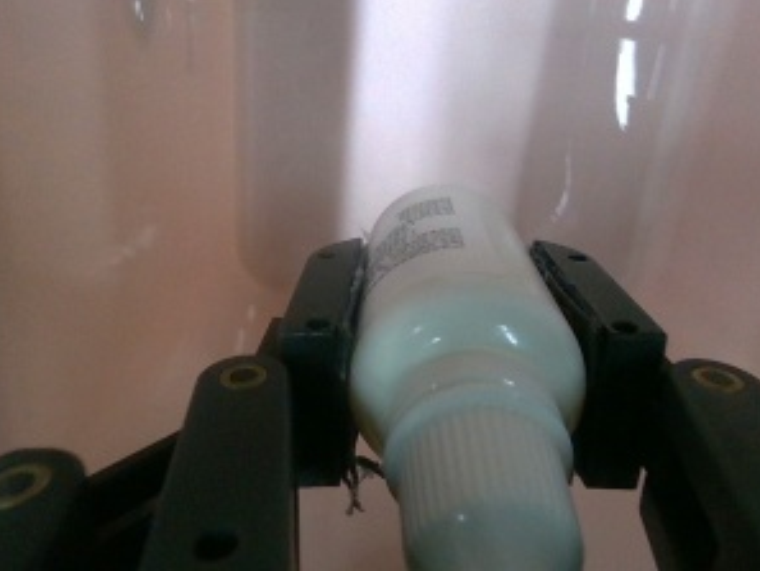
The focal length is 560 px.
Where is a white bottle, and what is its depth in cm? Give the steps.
Location: (469, 359)
Edges: (351, 378), (582, 378)
Size in pixels = 582 − 351 = 231 px
Actual size ≈ 3.1 cm
Depth = focal length × actual size / size in pixels = 560 × 3.1 / 231 = 7.5 cm
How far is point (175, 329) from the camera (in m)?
0.20
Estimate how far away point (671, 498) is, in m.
0.07
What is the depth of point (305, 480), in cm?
8.1
